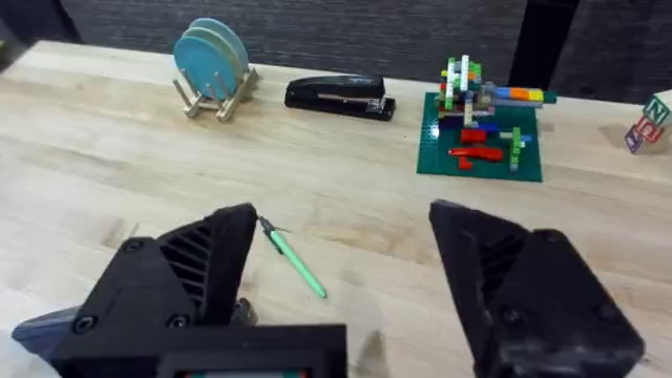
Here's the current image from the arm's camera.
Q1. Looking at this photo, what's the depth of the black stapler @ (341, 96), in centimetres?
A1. I'd estimate 59.7cm.

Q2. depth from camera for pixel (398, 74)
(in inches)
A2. Roughly 91.1in.

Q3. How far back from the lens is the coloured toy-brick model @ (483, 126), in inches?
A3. Somewhere near 20.9in.

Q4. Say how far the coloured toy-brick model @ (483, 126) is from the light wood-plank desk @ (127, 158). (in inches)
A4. Around 22.2in.

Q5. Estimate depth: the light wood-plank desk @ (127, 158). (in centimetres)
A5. 63.8cm or so.

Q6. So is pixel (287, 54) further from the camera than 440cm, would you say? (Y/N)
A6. N

